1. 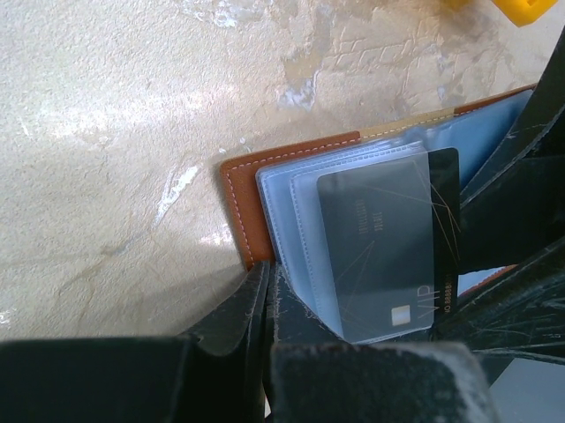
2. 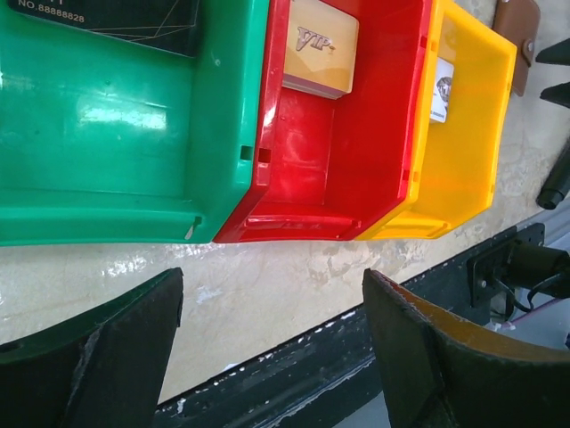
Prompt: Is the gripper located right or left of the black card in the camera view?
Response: right

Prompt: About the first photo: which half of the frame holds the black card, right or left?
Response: right

